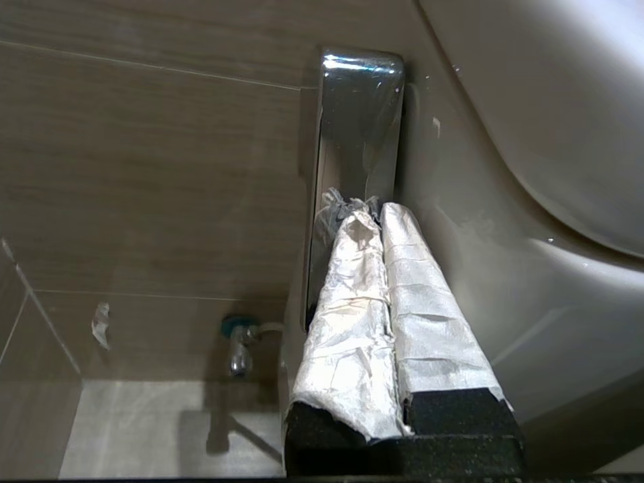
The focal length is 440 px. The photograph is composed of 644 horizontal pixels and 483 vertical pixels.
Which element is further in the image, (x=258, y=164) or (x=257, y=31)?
(x=258, y=164)

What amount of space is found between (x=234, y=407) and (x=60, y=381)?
0.27 m

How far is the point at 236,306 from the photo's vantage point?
572 millimetres

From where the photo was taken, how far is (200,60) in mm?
310

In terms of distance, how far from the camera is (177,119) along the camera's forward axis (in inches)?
13.67

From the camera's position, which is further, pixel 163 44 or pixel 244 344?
pixel 244 344

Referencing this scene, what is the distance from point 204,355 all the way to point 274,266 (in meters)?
0.27

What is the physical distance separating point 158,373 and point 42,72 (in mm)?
544

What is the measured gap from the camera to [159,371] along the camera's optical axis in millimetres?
725

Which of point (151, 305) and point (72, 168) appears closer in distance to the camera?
point (72, 168)

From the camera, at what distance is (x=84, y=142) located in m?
0.36

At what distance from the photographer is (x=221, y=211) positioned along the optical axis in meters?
0.43

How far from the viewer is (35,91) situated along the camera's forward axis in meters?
0.32

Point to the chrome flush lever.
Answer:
(358, 121)

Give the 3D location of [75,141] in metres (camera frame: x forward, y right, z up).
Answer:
(0.357, -0.198, 0.080)

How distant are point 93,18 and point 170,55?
0.05 m

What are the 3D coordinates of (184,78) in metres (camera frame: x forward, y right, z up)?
(0.320, -0.099, 0.118)

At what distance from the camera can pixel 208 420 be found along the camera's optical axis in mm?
730
